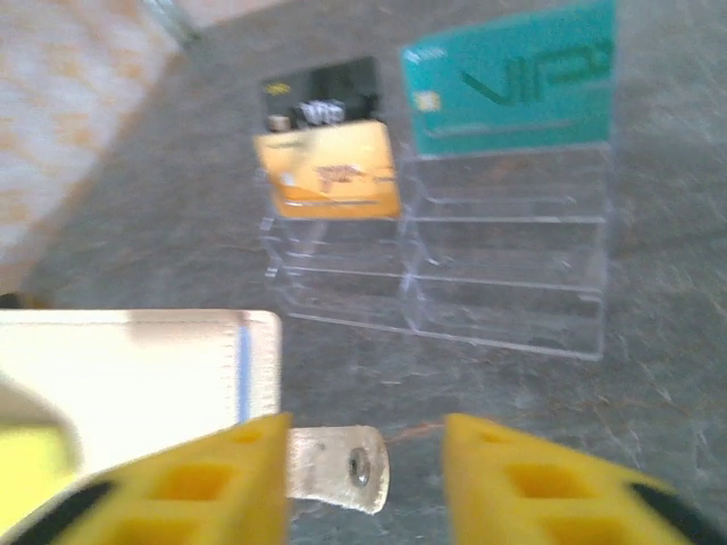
**Question:** What depth would a depth sensor at the camera report for point column 423, row 112? Say it as you would aloud.
**Answer:** two hundred twenty-seven millimetres

**Question:** How long would a straight line from the black card located at column 320, row 95 to the card holder located at column 138, row 380 be? Say it as you would aloud.
**Answer:** one hundred ninety-one millimetres

**Question:** closest to cam between point column 698, row 380 and the gold card located at column 331, row 173?
**Answer:** point column 698, row 380

**Question:** the depth at the card holder located at column 138, row 380? Say it as you would aloud.
**Answer:** one hundred twenty-four millimetres

**Question:** Which is nearer to the camera, would you say: the teal card located at column 511, row 80 or the black card located at column 320, row 95?
**Answer:** the teal card

**Question:** Work out how far point column 678, row 439 is from the camera's viewpoint. Say it as you would aloud.
**Answer:** one hundred eighty-four millimetres

**Question:** Could you estimate how far point column 68, row 435 is from the camera? Say it as you would aloud.
**Answer:** one hundred twenty-one millimetres

**Question:** Check which of point column 86, row 462 and point column 269, row 203 is farther from the camera.
**Answer:** point column 269, row 203

